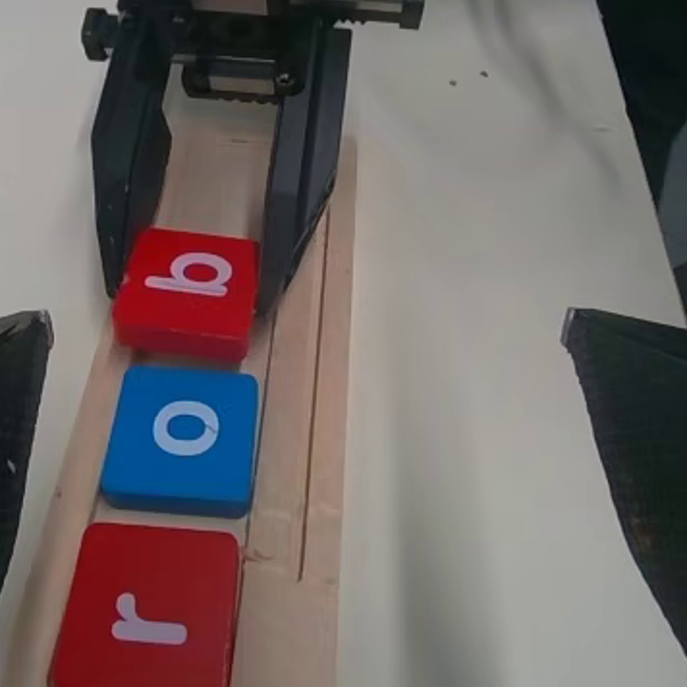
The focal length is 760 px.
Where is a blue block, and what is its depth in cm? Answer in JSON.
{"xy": [180, 456], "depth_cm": 15.6}
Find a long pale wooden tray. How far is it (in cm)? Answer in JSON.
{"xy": [282, 682], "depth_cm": 13.5}
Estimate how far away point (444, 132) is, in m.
0.252
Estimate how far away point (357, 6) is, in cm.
18.4
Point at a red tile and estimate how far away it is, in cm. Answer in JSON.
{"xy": [145, 637], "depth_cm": 13.5}
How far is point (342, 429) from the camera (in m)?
0.170
